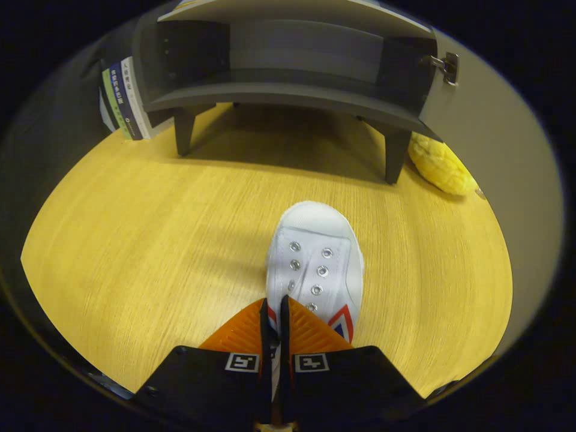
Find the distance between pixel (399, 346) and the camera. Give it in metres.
0.12 m from the camera.
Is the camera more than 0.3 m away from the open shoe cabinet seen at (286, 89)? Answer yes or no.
no
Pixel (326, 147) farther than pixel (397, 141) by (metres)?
Close to 0.10 m.
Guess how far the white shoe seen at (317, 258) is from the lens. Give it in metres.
0.14 m from the camera.
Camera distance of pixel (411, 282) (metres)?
Its depth is about 0.16 m.
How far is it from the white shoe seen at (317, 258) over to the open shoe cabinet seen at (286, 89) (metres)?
Approximately 0.20 m.
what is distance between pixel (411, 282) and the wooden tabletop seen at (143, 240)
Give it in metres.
0.30 m or so.
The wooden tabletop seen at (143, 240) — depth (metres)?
Close to 0.19 m.
